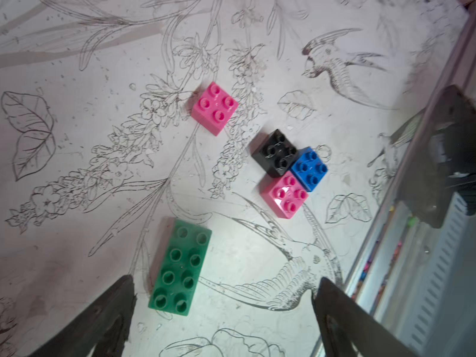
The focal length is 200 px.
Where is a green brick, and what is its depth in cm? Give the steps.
Position in the image: (180, 267)
Edge pixels: (162, 263), (200, 274)
Apparent size = sqrt((200 - 162)^2 + (274 - 263)^2) = 40 px
Real size ≈ 3.2 cm
Depth = focal length * real size / apparent size = 200 * 3.2 / 40 = 16.0 cm
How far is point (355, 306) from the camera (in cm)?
7.4
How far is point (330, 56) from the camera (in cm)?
25.4
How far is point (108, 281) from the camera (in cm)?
16.2
